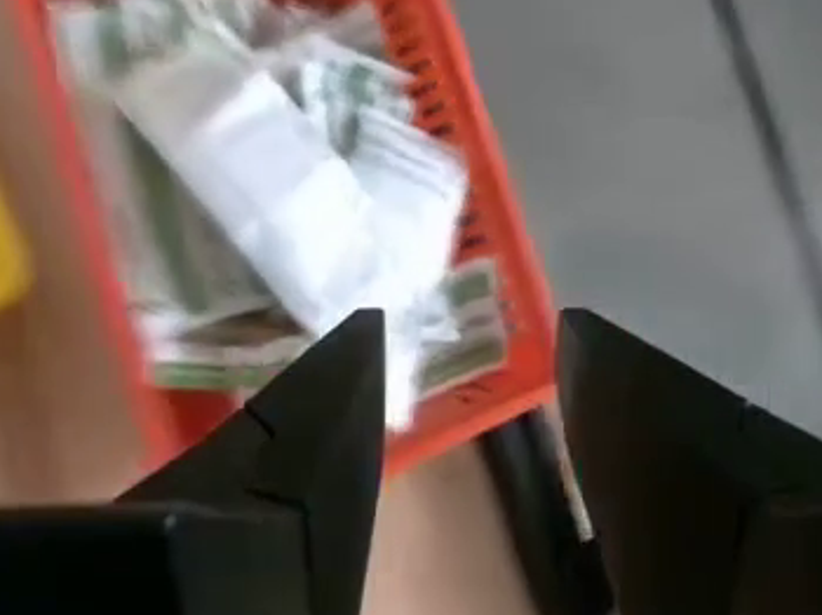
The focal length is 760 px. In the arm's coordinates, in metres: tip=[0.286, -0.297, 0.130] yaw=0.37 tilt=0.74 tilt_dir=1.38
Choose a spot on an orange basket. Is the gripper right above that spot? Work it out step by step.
Orange basket: pixel (278, 207)
Spot straight below the gripper: (237, 368)
Gap right in the picture ≈ -0.006 m (as if seen from straight overhead; perspective puts the point's pixel right of the landing spot)
Gap up in the picture ≈ 0.037 m
Picture right, in the arm's axes = (cos(yaw), sin(yaw)) = (cos(0.37), sin(0.37)) = (0.932, 0.362)
Picture up, in the arm's axes = (-sin(yaw), cos(yaw)) = (-0.362, 0.932)
Move = gap right × picture right + gap up × picture up = -0.006 × (0.932, 0.362) + 0.037 × (-0.362, 0.932) = (-0.019, 0.032) m
Goal = tip + move = (0.286, -0.297) + (-0.019, 0.032) = (0.267, -0.265) m
Distance to move = √((-0.019)² + 0.032²) = 0.037 m
Lined up (within 0.02 m)? 0.037 ≥ 0.02, so no
